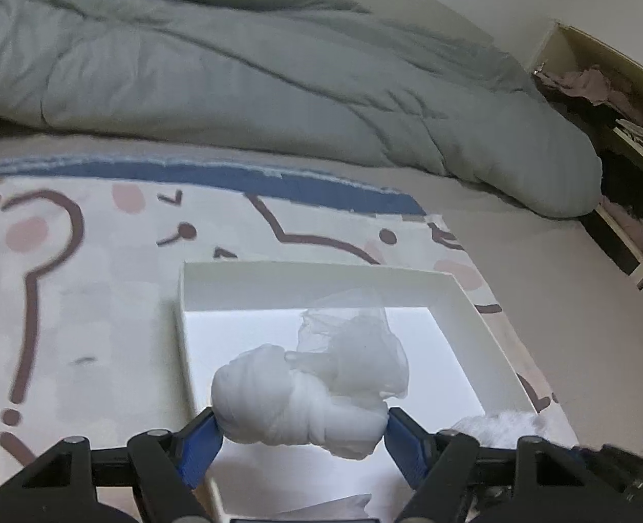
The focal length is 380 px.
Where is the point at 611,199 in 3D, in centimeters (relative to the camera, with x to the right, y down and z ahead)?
(101.6, -26.8, 105.3)

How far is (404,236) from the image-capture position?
48.8 centimetres

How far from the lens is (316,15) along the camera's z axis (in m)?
0.77

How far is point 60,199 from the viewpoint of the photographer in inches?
11.59

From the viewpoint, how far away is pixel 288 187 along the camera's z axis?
47.6 cm

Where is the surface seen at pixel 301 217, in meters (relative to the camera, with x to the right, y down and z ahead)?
(-0.022, -0.049, 0.425)

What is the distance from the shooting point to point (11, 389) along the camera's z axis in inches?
7.05

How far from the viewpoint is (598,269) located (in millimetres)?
858

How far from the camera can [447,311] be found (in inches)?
15.21

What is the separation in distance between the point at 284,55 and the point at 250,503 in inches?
23.79

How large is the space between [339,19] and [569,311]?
0.80m

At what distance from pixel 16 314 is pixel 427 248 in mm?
450

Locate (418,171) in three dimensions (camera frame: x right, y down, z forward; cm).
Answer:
(19.3, -18.5, 74.0)

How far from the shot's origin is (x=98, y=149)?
0.43 meters

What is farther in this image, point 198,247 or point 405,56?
point 405,56

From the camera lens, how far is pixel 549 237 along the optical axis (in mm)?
831

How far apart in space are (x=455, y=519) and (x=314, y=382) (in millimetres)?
83

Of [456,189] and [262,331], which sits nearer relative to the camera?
[262,331]

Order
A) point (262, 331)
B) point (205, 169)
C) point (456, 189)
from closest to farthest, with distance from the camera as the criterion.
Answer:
point (262, 331) → point (205, 169) → point (456, 189)

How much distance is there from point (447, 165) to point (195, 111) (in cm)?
51.4

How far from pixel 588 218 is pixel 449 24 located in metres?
0.79

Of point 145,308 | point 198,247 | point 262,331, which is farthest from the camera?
point 198,247

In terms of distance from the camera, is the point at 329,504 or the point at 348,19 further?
the point at 348,19
